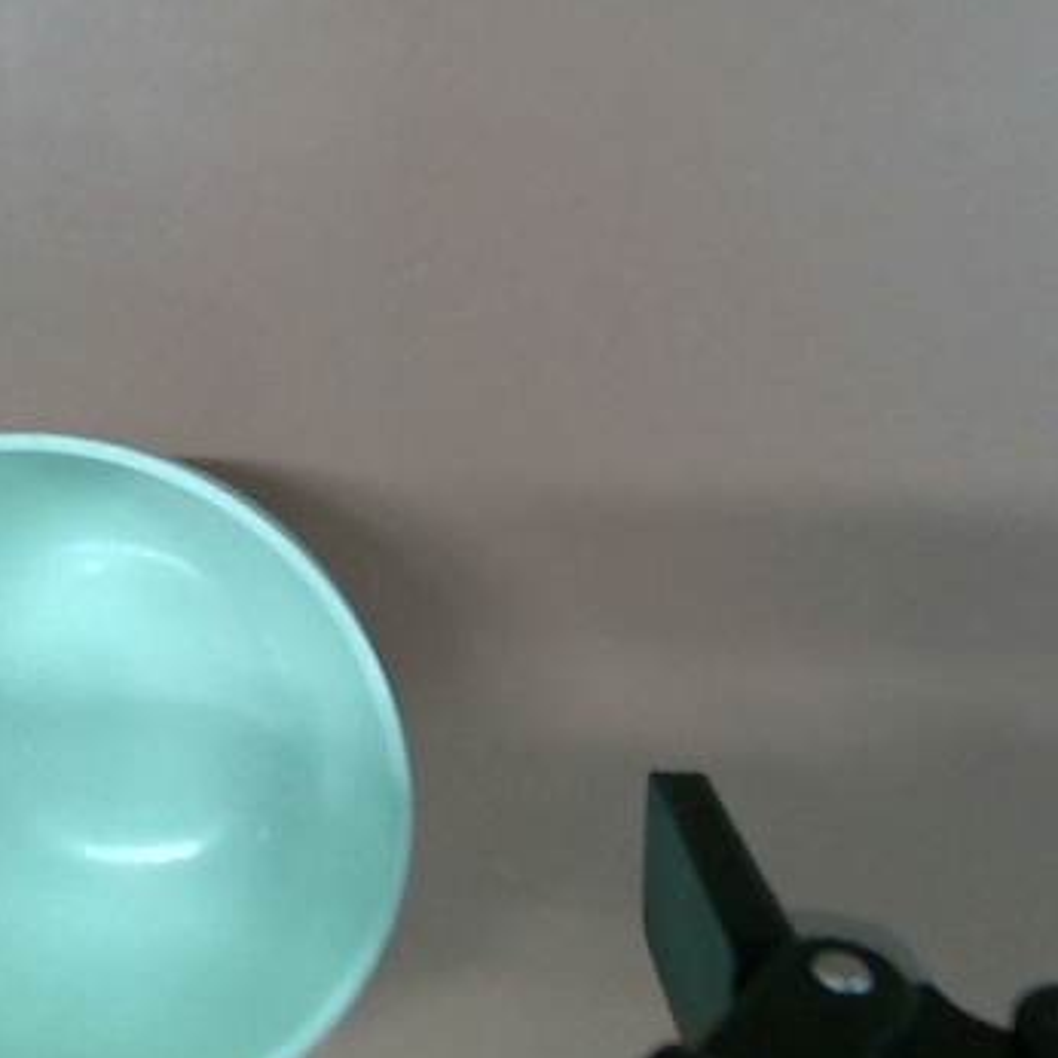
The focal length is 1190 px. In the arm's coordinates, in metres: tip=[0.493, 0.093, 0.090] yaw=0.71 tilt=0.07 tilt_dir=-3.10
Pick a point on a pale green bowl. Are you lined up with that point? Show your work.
Pale green bowl: at (151, 698)
Where the gripper would land: (360, 603)
Offset right in the picture ≈ -0.047 m
Offset up in the picture ≈ -0.020 m
Picture right, in the arm's axes = (cos(yaw), sin(yaw)) = (cos(0.71), sin(0.71)) = (0.758, 0.652)
Picture up, in the arm's axes = (-sin(yaw), cos(yaw)) = (-0.652, 0.758)
Move = offset right × picture right + offset up × picture up = -0.047 × (0.758, 0.652) + (-0.020) × (-0.652, 0.758) = (-0.023, -0.046) m
Goal = tip + move = (0.493, 0.093) + (-0.023, -0.046) = (0.470, 0.047) m
Length of the move = √((-0.023)² + (-0.046)²) = 0.051 m
Lined up (within 0.02 m)? 0.051 ≥ 0.02, so no
